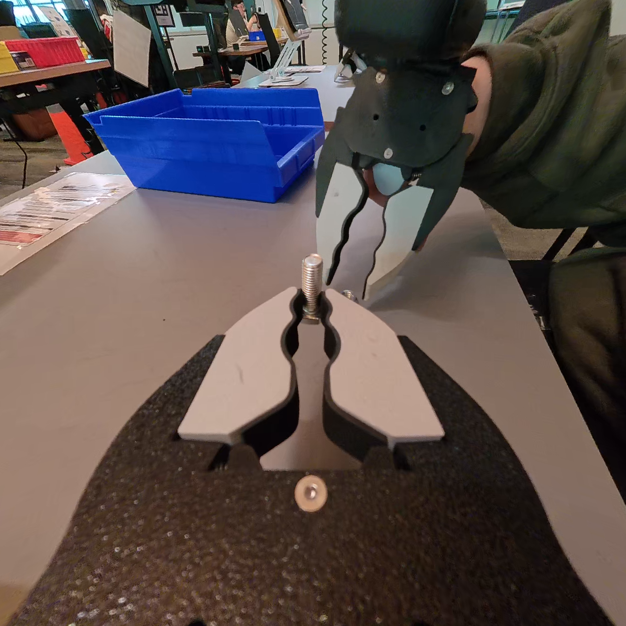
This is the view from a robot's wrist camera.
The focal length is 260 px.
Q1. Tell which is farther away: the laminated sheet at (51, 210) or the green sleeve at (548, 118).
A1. Farther: the laminated sheet

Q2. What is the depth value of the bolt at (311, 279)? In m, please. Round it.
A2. Approximately 0.12m.

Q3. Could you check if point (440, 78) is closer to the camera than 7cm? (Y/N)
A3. N.

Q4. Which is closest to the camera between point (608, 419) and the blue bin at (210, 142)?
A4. Looks like point (608, 419).

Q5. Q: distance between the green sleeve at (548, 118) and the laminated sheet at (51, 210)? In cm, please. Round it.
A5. Approximately 61cm.

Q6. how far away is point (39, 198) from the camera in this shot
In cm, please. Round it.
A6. It's roughly 44cm from the lens.

